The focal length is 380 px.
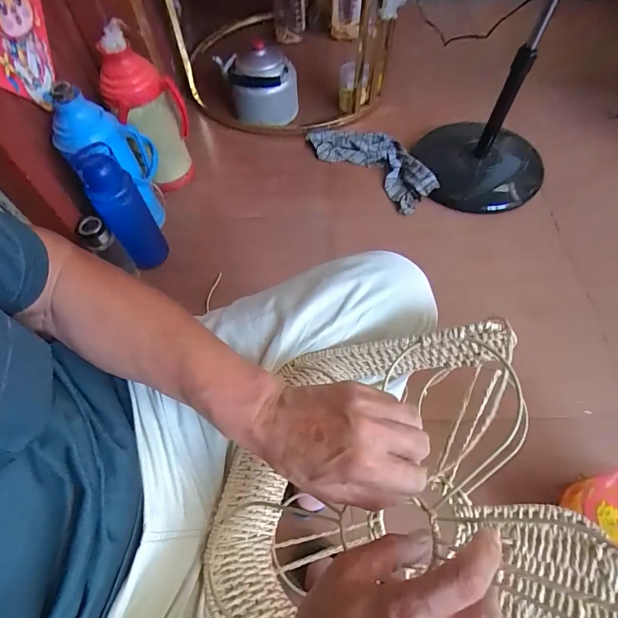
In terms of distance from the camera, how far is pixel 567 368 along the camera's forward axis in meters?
0.825

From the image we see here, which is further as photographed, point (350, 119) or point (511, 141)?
point (350, 119)

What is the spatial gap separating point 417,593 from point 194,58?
4.826 feet

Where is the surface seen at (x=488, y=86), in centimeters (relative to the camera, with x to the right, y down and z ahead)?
(55.0, -67.6, 123.2)

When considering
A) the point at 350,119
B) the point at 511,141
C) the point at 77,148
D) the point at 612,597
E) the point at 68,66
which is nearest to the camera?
the point at 612,597

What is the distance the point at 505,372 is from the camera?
31.4 centimetres

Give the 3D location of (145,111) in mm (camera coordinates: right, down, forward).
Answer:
(-412, -491, 984)

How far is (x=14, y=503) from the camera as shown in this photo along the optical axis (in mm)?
245

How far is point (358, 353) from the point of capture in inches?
15.32

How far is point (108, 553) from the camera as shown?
0.279m

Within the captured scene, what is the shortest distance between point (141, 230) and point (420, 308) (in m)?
0.797

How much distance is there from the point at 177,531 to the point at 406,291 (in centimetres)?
32.3

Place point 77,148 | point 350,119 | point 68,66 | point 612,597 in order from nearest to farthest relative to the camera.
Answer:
point 612,597 → point 77,148 → point 68,66 → point 350,119

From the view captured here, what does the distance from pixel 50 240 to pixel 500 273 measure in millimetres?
911

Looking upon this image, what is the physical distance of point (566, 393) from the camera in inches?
31.78

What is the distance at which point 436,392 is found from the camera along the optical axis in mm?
797

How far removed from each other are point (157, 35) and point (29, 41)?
37.9 centimetres

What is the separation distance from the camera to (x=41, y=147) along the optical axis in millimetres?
800

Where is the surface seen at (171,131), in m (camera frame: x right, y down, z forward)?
(-0.364, -0.464, 1.034)

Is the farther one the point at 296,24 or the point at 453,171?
the point at 296,24

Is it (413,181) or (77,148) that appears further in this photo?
(413,181)

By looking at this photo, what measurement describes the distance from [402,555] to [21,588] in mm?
260

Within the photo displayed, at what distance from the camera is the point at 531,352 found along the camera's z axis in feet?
2.790
